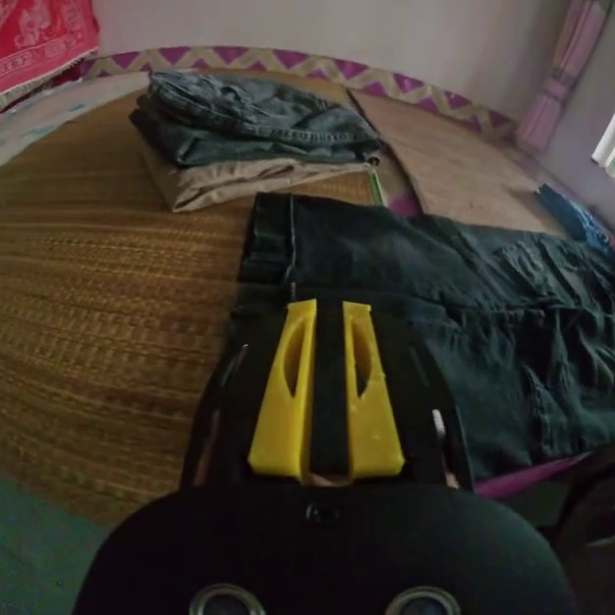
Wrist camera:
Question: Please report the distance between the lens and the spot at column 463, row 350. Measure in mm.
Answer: approximately 298mm

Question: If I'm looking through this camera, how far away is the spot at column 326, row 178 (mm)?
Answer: approximately 496mm

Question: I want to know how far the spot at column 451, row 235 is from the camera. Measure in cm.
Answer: approximately 45.9cm

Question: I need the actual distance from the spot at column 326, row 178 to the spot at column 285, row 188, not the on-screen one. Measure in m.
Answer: approximately 0.095m

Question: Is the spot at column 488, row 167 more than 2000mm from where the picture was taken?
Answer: no

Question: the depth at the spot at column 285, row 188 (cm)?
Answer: approximately 45.3cm

